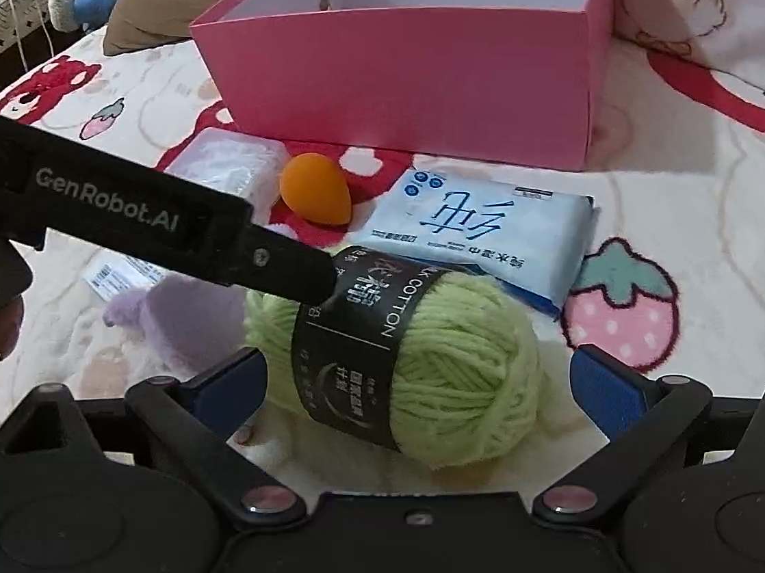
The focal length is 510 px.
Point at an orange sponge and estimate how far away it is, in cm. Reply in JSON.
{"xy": [315, 191], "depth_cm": 31.5}
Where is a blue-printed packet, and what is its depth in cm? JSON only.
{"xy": [527, 236], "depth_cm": 25.9}
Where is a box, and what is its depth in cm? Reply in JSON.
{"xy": [447, 36], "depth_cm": 27.8}
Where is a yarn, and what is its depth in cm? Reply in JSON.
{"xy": [467, 372], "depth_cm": 17.1}
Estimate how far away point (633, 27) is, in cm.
41.0
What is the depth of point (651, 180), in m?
0.292
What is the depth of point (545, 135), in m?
0.306
